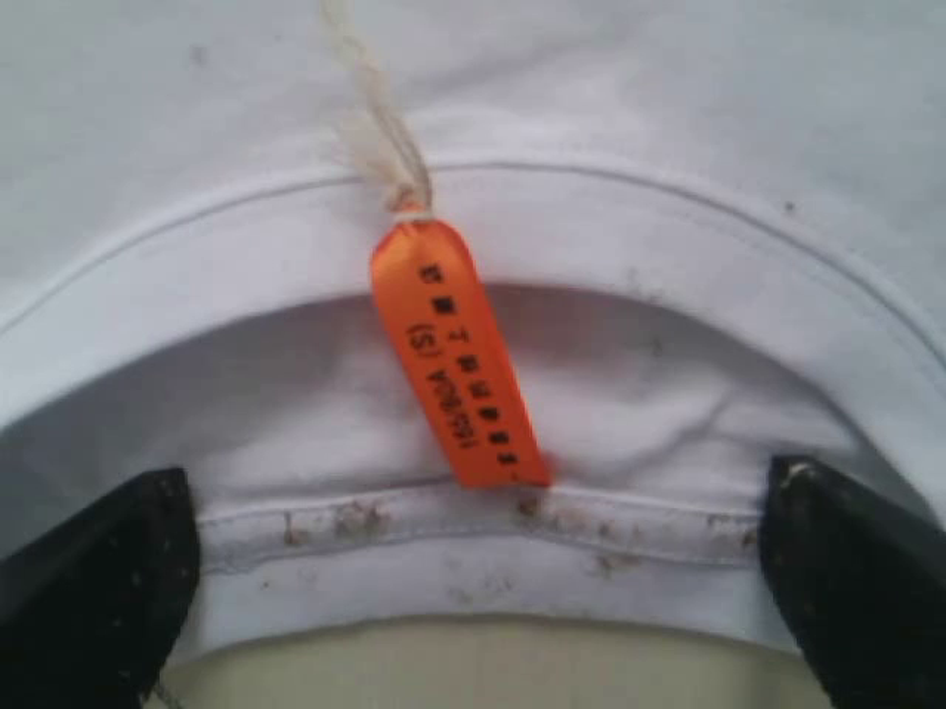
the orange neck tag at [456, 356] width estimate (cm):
1.4
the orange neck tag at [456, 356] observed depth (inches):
4.0
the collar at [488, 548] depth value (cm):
12.7
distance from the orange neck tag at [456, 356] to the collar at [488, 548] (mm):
43
